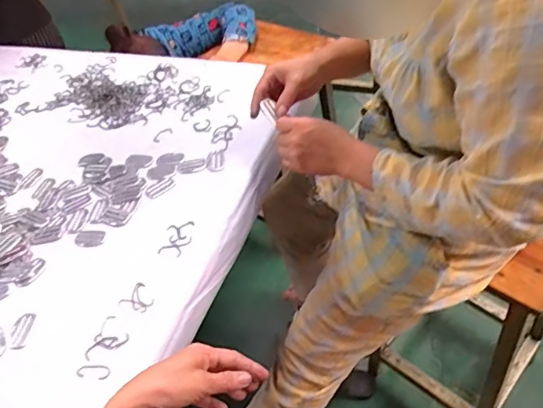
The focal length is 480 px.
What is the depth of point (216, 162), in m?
0.768
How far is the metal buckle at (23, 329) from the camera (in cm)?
59.4
